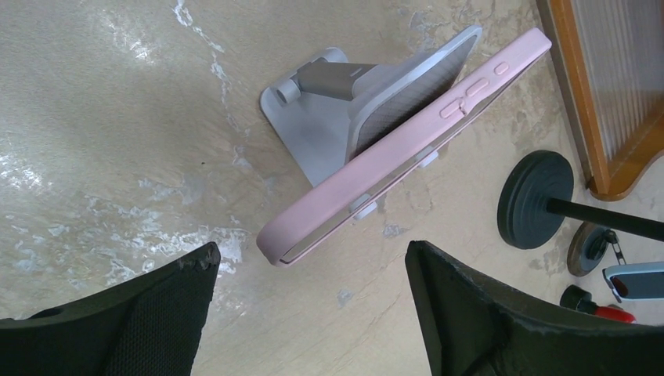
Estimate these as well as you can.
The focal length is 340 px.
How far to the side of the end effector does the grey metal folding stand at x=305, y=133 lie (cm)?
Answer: 1.3cm left
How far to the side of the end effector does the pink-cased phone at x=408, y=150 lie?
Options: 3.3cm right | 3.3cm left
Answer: 3.3cm right
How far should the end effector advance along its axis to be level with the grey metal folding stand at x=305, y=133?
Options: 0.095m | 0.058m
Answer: 0.095m
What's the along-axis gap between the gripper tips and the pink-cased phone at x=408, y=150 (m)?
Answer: 0.010m
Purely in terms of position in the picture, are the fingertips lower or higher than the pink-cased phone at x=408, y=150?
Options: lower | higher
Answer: lower
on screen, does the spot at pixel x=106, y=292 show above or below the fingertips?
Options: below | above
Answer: below
